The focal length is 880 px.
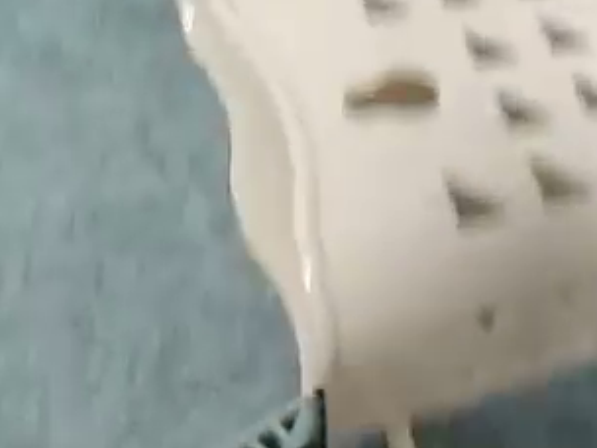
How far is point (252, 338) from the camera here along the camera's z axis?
209mm

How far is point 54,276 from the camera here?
22.2 cm

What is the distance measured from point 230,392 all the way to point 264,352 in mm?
12

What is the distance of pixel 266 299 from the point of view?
0.214 metres

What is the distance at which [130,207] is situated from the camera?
22.9 centimetres

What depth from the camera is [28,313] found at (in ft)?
0.715

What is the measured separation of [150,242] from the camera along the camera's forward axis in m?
0.223

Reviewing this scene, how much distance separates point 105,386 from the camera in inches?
8.11

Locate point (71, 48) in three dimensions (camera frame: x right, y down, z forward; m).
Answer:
(-0.060, -0.047, 0.255)

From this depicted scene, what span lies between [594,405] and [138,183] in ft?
0.407

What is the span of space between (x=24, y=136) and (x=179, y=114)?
1.55 inches

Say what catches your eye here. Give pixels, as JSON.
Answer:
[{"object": "basket", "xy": [580, 57]}]

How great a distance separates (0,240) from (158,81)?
0.058 meters

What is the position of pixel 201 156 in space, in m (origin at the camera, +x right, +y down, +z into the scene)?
(-0.025, -0.017, 0.234)

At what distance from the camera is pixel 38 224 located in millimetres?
229
